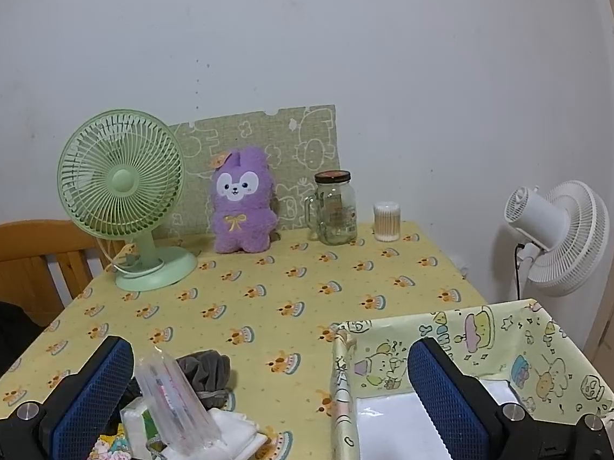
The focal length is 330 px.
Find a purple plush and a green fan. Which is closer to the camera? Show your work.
Purple plush: pixel (244, 218), depth ≈ 66.2 cm
Green fan: pixel (120, 176), depth ≈ 46.4 cm
Depths: 46.4 < 66.2
Answer: green fan
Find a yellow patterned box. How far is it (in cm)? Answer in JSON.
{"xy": [511, 342], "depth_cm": 24.3}
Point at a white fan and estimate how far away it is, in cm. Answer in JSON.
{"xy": [553, 250], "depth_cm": 55.9}
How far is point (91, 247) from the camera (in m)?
0.793
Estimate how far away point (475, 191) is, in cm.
72.1
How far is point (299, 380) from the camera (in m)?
0.338
